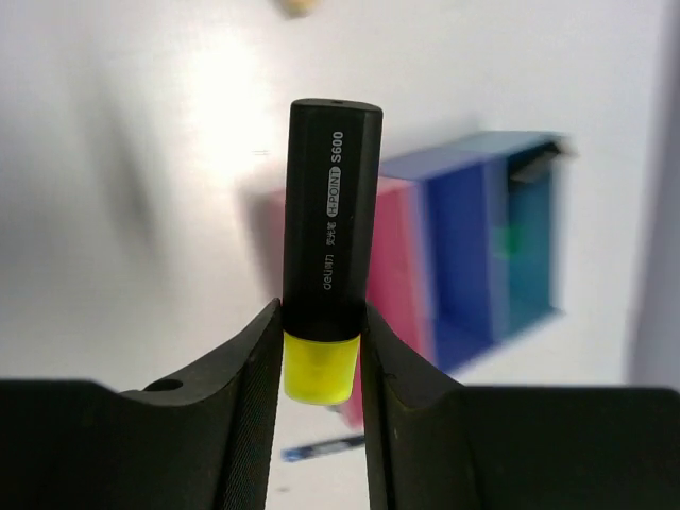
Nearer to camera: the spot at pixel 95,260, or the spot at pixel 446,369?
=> the spot at pixel 95,260
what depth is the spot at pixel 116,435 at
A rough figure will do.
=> 42 mm
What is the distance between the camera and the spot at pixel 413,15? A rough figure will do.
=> 324 mm
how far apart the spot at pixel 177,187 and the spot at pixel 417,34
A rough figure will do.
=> 221 mm
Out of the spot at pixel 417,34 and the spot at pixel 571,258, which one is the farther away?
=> the spot at pixel 571,258
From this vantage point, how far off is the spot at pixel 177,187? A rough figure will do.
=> 275 mm
